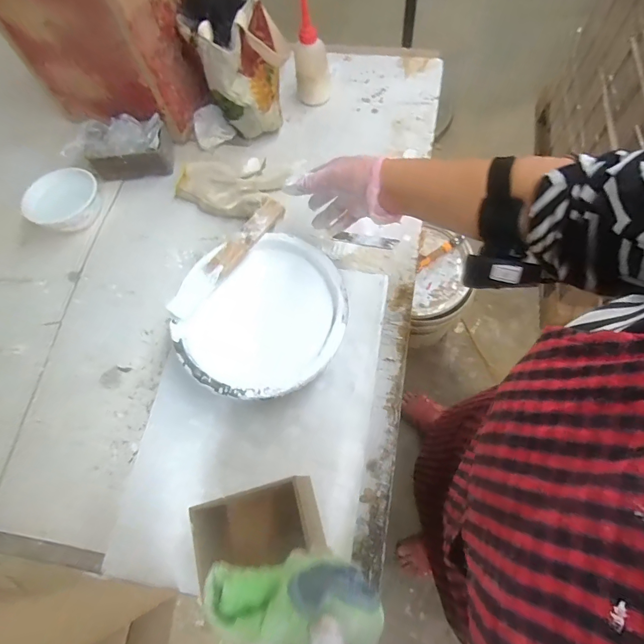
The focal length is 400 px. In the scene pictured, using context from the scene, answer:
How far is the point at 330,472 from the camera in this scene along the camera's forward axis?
1.645 feet

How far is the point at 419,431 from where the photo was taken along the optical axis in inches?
47.64

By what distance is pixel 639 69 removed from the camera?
86.9 centimetres

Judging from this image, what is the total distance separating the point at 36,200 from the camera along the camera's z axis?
25.33 inches

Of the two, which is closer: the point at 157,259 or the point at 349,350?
the point at 349,350

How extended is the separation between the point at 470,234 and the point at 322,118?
48.4 cm

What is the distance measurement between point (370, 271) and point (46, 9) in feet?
1.927

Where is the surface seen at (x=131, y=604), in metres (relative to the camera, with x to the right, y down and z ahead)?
(-0.203, 0.303, 0.434)

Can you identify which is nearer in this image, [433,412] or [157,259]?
[157,259]

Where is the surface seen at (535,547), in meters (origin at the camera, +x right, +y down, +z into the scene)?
(0.099, 0.104, 0.176)

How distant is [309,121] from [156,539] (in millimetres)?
707

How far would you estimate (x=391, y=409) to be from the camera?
535 millimetres

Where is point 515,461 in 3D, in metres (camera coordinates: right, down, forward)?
(0.107, 0.077, 0.212)

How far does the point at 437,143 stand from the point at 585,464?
1711mm

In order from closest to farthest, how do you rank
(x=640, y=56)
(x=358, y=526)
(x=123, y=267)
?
1. (x=358, y=526)
2. (x=123, y=267)
3. (x=640, y=56)

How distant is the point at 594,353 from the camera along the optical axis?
0.650 feet

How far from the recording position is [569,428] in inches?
7.46

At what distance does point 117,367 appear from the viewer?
0.602m

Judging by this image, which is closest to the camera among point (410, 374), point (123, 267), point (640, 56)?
point (123, 267)

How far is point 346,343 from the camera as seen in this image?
1.856 ft

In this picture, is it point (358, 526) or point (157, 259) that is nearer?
point (358, 526)

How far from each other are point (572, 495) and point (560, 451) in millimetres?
25

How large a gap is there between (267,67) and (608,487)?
0.770 m
